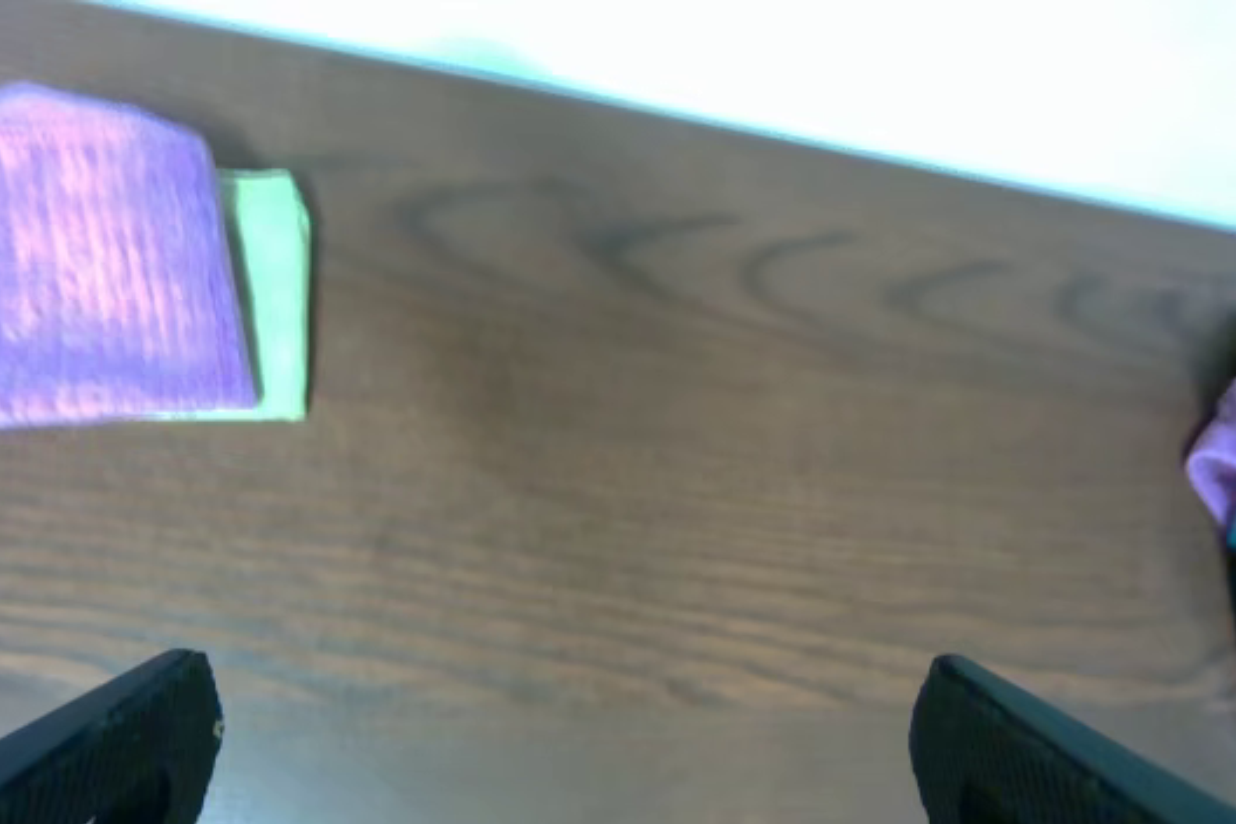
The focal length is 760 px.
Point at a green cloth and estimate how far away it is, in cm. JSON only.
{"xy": [268, 232], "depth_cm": 35.7}
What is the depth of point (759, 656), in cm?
40.0
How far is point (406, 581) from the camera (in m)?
0.365
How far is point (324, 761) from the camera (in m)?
0.336
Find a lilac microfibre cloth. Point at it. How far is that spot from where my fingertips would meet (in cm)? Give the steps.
Where the fingertips would meet: pixel (551, 691), depth: about 9.5 cm
Lilac microfibre cloth: pixel (19, 282), depth: about 30.0 cm
Forward = object depth - fingertip depth = 30.0 - 9.5 = 20.5 cm
Right of the fingertips: about -21.4 cm
Down from the fingertips: about -9.0 cm
Distance = sqrt(forward^2 + right^2 + down^2) = sqrt(20.5^2 + (-21.4)^2 + (-9.0)^2) = 31.0 cm
